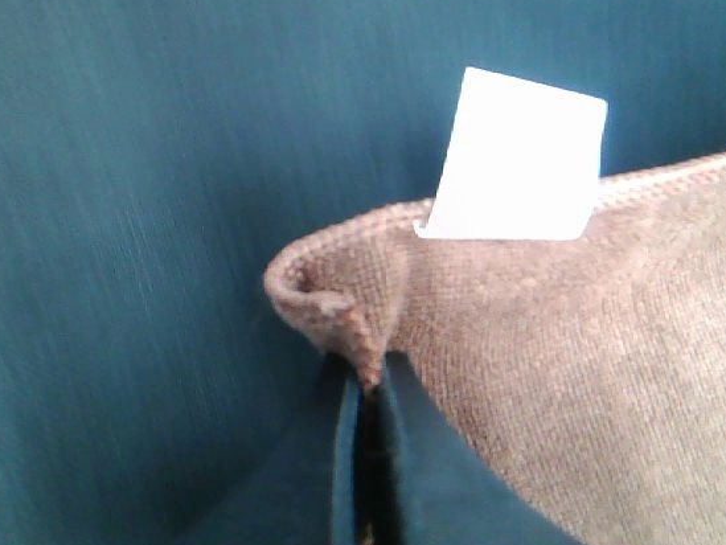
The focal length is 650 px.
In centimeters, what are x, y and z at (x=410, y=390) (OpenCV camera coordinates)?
(0.7, 1.8, 10.2)

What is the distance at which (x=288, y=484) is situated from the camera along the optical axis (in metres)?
0.077

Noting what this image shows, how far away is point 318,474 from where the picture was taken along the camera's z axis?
8.0cm

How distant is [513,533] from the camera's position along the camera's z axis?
6.8cm

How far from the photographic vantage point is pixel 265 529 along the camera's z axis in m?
0.068

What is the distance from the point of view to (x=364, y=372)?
4.26 inches

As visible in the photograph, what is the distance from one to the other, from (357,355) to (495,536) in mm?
49

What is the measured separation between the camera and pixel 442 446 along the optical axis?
0.087m

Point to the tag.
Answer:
(517,160)

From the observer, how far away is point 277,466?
3.23 inches

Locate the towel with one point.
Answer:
(577,377)

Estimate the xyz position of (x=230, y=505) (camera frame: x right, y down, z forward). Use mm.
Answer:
(-14, 25, 72)

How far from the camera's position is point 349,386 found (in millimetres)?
103
